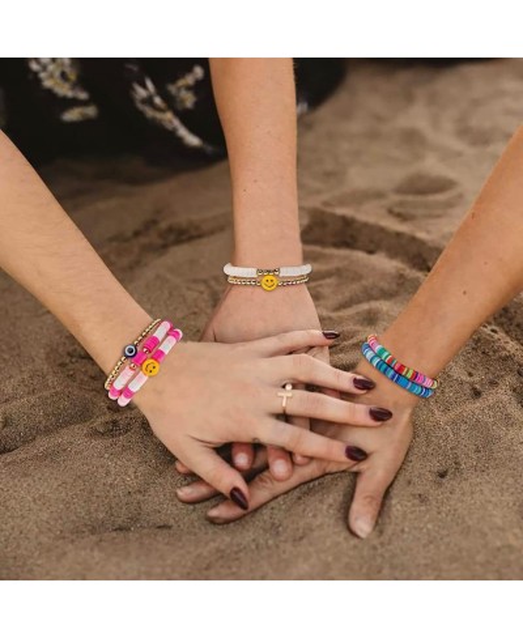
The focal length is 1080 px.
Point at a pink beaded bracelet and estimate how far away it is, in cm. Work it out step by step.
Position in the image: (144, 362)
Edges: (114, 399), (171, 324)
Span in pixels = √((171 − 114)² + (399 − 324)²) = 94 px
Physical span ≈ 6.3 cm
Distance from the camera = focal length × physical span / span in pixels = 1080 × 6.3 / 94 = 72.4 cm
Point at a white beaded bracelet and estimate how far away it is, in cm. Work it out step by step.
Position in the image: (262, 271)
Edges: (224, 271), (311, 269)
Span in pixels = √((311 − 224)² + (271 − 269)²) = 87 px
Physical span ≈ 6.4 cm
Distance from the camera = focal length × physical span / span in pixels = 1080 × 6.4 / 87 = 79.4 cm
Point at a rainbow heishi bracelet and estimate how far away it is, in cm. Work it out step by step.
Position in the image: (394, 373)
Edges: (362, 344), (432, 394)
Span in pixels = √((432 − 362)² + (394 − 344)²) = 86 px
Physical span ≈ 5.7 cm
Distance from the camera = focal length × physical span / span in pixels = 1080 × 5.7 / 86 = 71.6 cm
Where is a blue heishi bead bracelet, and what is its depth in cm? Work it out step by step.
Position in the image: (394, 373)
Edges: (361, 349), (426, 398)
Span in pixels = √((426 − 361)² + (398 − 349)²) = 81 px
Physical span ≈ 5.4 cm
Distance from the camera = focal length × physical span / span in pixels = 1080 × 5.4 / 81 = 72.0 cm
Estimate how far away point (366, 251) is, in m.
0.946
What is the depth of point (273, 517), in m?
0.685
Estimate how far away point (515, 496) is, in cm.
68.0
